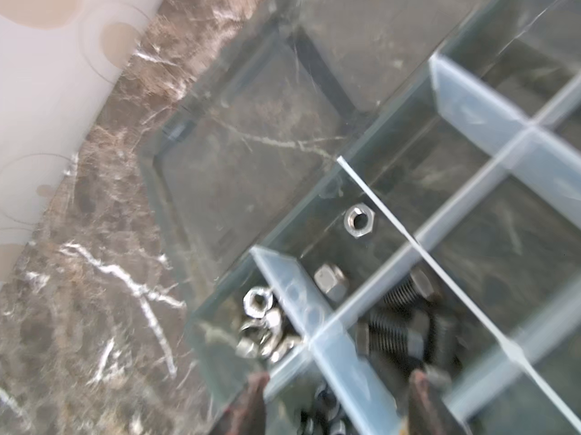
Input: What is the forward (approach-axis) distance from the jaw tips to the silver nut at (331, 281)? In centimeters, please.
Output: around 10.3cm
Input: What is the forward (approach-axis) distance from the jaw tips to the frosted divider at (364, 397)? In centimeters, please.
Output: around 4.1cm
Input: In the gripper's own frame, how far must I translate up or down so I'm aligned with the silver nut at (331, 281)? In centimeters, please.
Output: 3.6cm down
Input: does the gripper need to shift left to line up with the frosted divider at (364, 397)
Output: no
